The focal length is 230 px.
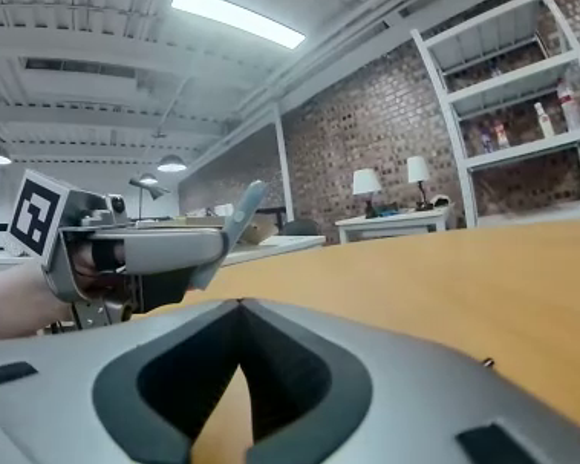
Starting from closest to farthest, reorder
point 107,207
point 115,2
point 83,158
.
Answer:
point 107,207 < point 115,2 < point 83,158

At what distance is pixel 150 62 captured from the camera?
1684 mm

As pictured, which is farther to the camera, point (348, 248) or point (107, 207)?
point (348, 248)

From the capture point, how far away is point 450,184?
1.873m

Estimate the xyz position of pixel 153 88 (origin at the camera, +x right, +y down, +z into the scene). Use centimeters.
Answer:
(-188.5, -198.3, 245.1)

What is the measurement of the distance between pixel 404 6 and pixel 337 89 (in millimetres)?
1167

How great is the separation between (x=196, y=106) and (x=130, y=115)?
1177mm

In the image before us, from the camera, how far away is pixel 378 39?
191.9 centimetres

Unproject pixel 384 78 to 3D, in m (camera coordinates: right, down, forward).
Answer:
(1.051, -1.509, 2.023)

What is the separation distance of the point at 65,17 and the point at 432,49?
3.233 metres

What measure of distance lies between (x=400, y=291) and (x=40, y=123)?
4568mm

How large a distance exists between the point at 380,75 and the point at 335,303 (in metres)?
2.561

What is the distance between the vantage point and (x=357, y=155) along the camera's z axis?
8.059ft

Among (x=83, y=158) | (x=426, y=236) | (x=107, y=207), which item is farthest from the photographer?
(x=83, y=158)

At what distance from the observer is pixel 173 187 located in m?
4.621

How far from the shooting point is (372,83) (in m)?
2.127

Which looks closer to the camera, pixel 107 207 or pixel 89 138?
pixel 107 207

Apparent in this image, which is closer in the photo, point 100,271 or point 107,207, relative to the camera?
point 100,271

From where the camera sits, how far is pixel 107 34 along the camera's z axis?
1315 millimetres

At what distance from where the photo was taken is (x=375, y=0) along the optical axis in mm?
1390

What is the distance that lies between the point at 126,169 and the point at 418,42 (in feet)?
17.694

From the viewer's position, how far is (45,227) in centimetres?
11.6

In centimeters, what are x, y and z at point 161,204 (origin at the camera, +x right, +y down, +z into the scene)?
(-274.5, -51.3, 445.2)
